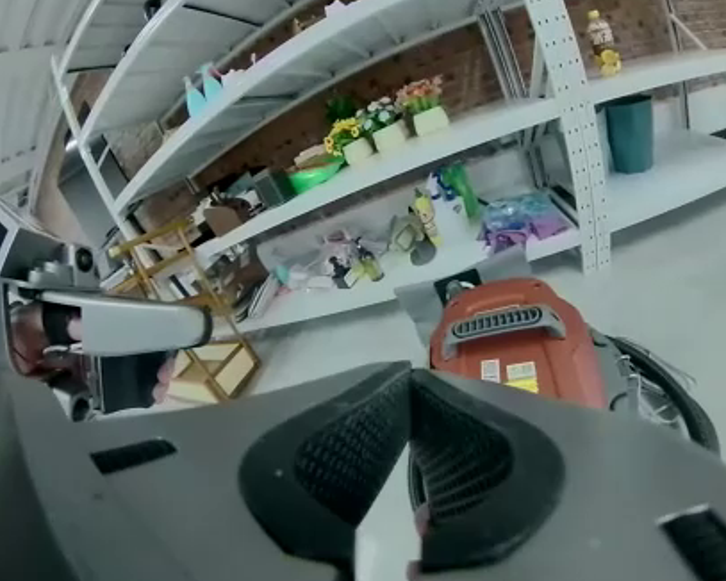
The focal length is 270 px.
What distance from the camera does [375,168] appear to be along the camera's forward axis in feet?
2.41

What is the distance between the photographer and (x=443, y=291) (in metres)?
0.51

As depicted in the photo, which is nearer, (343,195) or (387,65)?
(343,195)

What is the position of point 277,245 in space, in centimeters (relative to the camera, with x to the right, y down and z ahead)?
(-58.7, -29.6, 182.9)

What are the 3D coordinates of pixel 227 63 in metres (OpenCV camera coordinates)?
(-0.812, -1.183, 1.125)

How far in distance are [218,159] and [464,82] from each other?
154.7 centimetres

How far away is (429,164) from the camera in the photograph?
4.115 ft

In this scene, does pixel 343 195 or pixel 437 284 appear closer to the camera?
pixel 437 284

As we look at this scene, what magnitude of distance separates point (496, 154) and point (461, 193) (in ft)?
1.26

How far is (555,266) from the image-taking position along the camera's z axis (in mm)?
862

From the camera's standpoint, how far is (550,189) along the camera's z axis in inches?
41.15

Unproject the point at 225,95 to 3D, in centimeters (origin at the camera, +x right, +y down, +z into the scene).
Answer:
(-45.9, -57.9, 68.7)

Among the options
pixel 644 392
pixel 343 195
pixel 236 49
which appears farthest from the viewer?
pixel 236 49

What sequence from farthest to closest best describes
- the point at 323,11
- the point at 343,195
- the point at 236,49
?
the point at 236,49 > the point at 323,11 > the point at 343,195

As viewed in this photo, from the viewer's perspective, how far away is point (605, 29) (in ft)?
1.11

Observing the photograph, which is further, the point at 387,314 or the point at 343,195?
the point at 387,314

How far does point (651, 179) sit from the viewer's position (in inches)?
23.62

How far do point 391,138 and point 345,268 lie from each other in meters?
0.55

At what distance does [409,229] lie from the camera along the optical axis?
1.08 metres

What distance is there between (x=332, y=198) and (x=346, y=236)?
0.56 meters

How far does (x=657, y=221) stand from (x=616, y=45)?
3.037ft

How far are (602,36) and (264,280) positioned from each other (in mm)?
1752

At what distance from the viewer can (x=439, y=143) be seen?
2.090 feet
